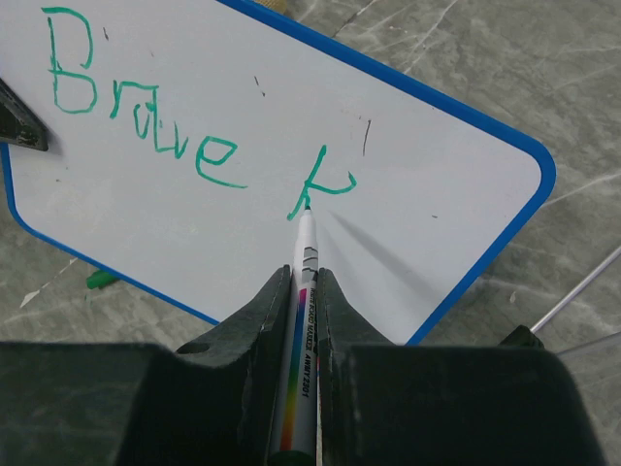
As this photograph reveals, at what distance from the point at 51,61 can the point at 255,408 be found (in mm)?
231

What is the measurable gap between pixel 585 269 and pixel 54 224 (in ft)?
1.246

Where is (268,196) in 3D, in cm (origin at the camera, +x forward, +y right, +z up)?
(21.7, -2.9, 2.0)

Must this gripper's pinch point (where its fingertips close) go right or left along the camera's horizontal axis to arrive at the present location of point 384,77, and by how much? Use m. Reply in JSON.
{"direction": "right", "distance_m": 0.036}

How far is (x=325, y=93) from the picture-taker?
18.3cm

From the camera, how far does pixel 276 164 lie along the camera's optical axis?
8.15 inches

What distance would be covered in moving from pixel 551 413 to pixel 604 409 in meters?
0.301

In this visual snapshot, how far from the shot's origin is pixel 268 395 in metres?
0.080

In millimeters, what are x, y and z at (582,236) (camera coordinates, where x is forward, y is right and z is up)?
(271, 190, -4)

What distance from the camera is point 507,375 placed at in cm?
3.4

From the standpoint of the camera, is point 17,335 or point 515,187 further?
point 17,335

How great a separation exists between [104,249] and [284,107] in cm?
17.4

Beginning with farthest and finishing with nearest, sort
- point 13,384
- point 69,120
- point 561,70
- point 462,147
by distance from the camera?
point 561,70
point 69,120
point 462,147
point 13,384

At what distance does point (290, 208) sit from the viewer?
8.59 inches

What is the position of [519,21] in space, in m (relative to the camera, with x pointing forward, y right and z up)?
(0.301, 0.161, 0.167)

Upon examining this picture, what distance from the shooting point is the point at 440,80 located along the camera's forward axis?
1.005 ft

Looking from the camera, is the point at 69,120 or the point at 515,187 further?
the point at 69,120

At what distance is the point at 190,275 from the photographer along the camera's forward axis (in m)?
0.262

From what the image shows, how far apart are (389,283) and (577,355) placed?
0.499ft

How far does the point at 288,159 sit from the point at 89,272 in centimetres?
25.1

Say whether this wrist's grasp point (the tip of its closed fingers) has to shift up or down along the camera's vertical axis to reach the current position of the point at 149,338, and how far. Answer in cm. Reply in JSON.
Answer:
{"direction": "down", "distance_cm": 7.3}

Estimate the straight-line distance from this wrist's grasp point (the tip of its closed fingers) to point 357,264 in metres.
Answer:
0.081

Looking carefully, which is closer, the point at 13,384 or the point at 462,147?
the point at 13,384

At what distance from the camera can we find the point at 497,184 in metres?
0.182

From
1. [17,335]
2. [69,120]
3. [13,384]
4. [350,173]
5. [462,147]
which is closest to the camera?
[13,384]

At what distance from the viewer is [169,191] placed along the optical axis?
23.2 centimetres

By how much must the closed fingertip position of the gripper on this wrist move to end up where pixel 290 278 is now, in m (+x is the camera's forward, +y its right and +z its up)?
(-0.012, -0.005, 0.002)
